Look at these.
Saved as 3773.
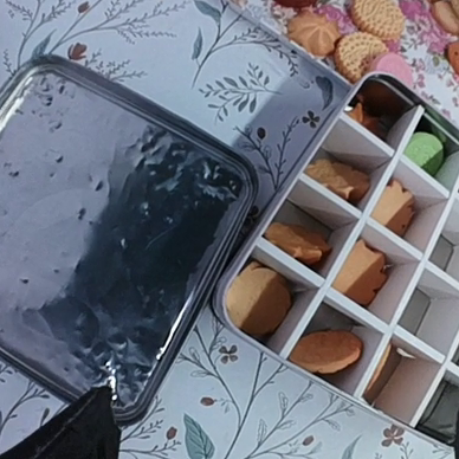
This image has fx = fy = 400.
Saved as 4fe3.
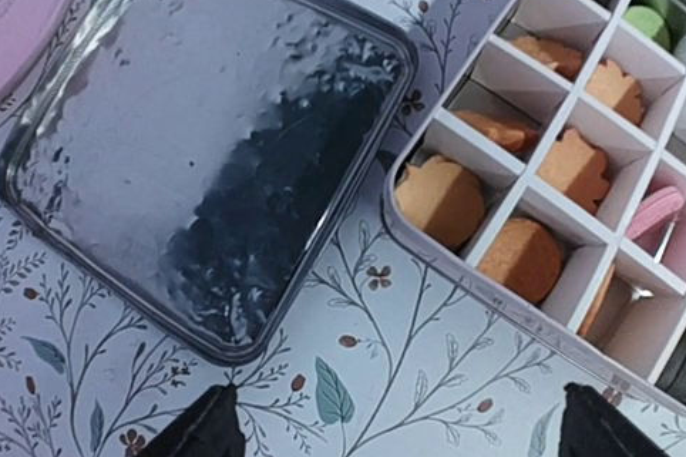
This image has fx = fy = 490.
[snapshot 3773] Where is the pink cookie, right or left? right
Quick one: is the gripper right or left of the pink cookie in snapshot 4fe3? left
